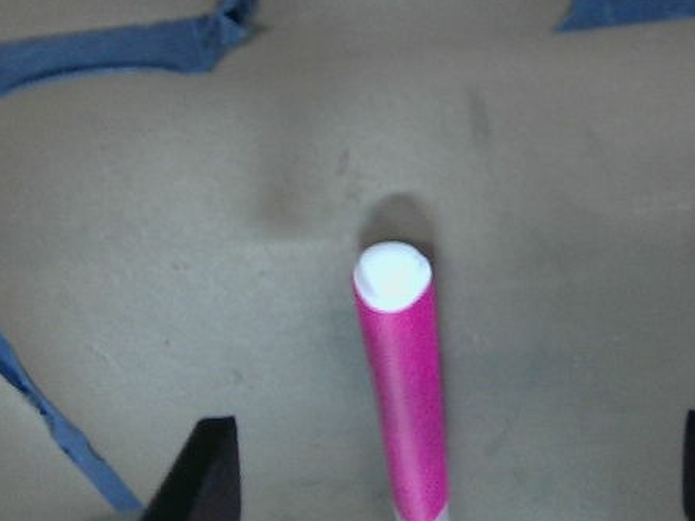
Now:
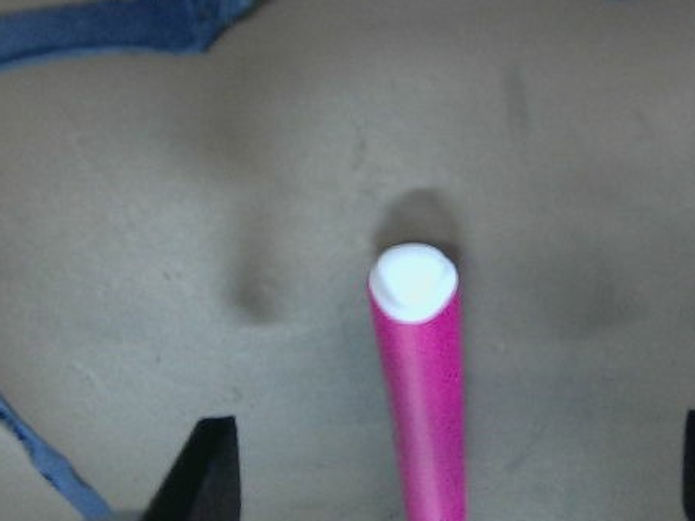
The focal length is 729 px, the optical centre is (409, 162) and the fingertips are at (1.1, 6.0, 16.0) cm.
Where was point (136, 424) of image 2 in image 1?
[146, 402]
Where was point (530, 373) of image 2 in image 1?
[503, 362]
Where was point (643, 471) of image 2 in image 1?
[613, 458]
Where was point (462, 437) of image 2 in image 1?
[441, 420]
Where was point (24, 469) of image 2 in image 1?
[45, 443]
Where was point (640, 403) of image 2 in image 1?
[606, 392]
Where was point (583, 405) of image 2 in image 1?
[554, 393]
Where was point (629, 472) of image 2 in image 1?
[600, 460]
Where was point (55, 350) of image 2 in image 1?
[75, 331]
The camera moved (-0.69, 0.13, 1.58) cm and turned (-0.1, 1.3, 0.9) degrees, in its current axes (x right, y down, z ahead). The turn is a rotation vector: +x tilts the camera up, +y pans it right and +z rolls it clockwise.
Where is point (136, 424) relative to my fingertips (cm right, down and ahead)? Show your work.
Same point in image 1: (146, 402)
Lens distortion: small
Without the rotation = (146, 402) rotated by (0.1, -1.3, -0.9) degrees = (131, 407)
Parallax in y = 407 - 424 = -17 px
Pixels from centre = 407 - 162 = 245 px
Depth = (focal length * move down - pixels from centre * move ahead) / parallax = (729 * 0.13 - 245 * 1.58) / (-17) = (94.77 - 387.1) / (-17) = -292.33 / (-17) = 17.2 cm
Right of the camera = (x - centre x) * depth / focal length = (136 - 409) * 17.2 / 729 = -6.4 cm
Down from the camera = (y - centre y) * depth / focal length = (424 - 162) * 17.2 / 729 = 6.2 cm
Offset = (right, down, depth) - fingertips = (-6.4, 6.2, 17.2) - (1.1, 6.0, 16.0) = (-7.5, 0.2, 1.2) cm
If I closed now, would that point be between the fingertips? no
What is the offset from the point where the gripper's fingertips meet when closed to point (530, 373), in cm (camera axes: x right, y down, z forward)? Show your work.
Same point in image 1: (503, 362)
Lens distortion: small
Without the rotation = (503, 362) rotated by (0.1, -1.3, -0.9) degrees = (489, 359)
Parallax in x = 489 - 530 = -41 px
Pixels from centre = 489 - 409 = 80 px
Depth = (focal length * move right - pixels from centre * move ahead) / parallax = (729 * (-0.69) - 80 * 1.58) / (-41) = (-503.01 - 126.4) / (-41) = -629.41 / (-41) = 15.4 cm
Right of the camera = (x - centre x) * depth / focal length = (530 - 409) * 15.4 / 729 = 2.6 cm
Down from the camera = (y - centre y) * depth / focal length = (373 - 162) * 15.4 / 729 = 4.5 cm
Offset = (right, down, depth) - fingertips = (2.6, 4.5, 15.4) - (1.1, 6.0, 16.0) = (1.5, -1.5, -0.6) cm
If I closed now, would that point be between the fingertips? maybe
